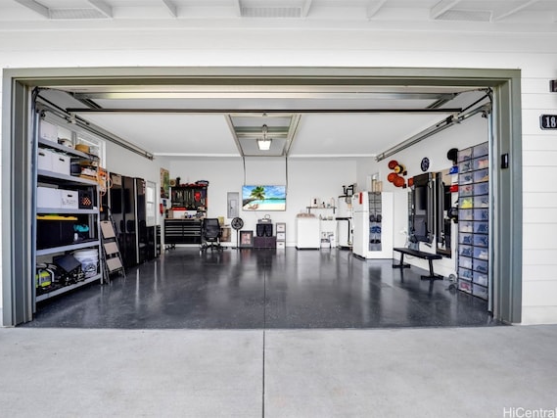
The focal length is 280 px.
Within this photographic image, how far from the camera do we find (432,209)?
4968 mm

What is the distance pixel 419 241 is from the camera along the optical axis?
5.31m

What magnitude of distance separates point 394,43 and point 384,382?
9.82 ft

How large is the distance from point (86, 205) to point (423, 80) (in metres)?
4.76

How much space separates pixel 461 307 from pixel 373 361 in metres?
1.95

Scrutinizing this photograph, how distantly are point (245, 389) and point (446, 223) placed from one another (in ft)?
14.2

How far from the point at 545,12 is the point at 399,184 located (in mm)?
3844

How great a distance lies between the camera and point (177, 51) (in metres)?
2.76

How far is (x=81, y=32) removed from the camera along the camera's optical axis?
2.73 metres

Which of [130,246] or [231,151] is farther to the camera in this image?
[231,151]

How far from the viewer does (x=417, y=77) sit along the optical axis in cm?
286

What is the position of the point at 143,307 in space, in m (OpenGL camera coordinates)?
(-1.61, -1.17, -3.27)

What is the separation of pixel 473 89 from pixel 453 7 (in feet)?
3.11

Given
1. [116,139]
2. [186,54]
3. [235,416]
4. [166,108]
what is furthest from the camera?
[116,139]

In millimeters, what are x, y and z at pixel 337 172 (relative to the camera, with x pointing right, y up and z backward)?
(1985, 1235, -9557)

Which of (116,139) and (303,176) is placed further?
(303,176)

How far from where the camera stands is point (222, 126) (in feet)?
16.9

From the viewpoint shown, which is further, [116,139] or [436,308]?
[116,139]

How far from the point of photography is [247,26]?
270 centimetres

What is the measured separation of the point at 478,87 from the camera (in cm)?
306

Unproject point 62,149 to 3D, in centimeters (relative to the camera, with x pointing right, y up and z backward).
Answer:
(-288, 80, -363)

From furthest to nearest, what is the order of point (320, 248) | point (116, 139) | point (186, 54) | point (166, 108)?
point (320, 248) > point (116, 139) > point (166, 108) > point (186, 54)

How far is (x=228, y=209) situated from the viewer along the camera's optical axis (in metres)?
9.40
